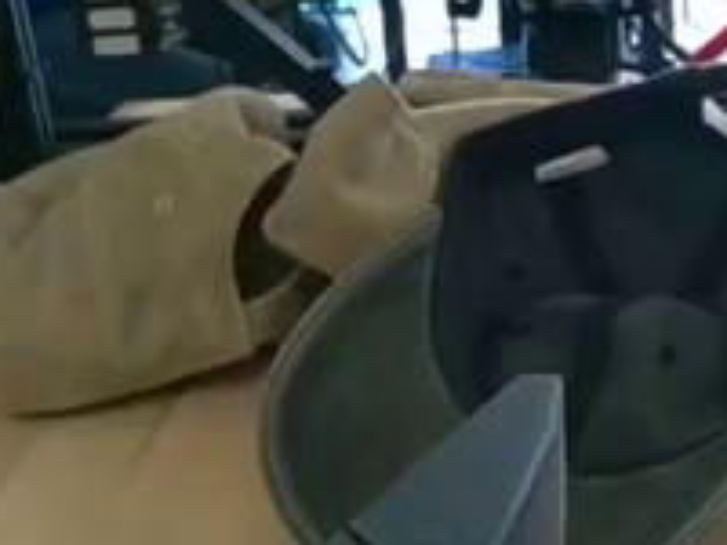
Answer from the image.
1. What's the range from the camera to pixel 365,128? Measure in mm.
464 millimeters
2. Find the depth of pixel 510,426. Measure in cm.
9.3 centimeters
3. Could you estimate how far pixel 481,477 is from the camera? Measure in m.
0.083 meters
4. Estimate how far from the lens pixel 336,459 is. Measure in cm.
39.5 centimeters
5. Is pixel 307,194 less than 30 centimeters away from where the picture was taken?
no
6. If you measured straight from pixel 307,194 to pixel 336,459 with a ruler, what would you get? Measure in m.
0.117 meters
